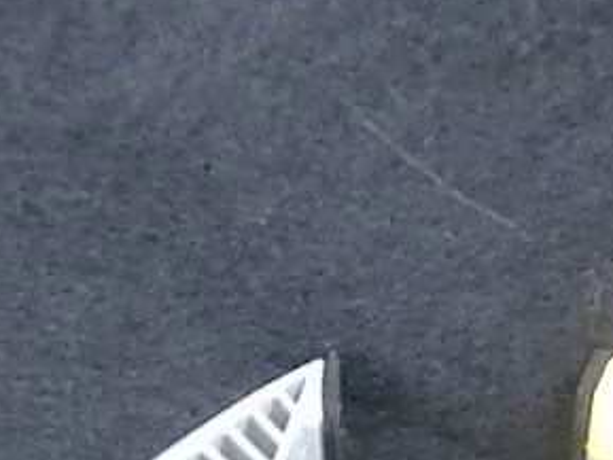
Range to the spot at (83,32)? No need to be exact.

14cm from the camera.

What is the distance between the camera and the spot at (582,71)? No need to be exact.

Depth: 13cm.

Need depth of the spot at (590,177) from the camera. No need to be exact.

13cm or so.

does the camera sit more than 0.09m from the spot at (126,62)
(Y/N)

Y.

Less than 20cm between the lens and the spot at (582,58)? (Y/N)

Y.

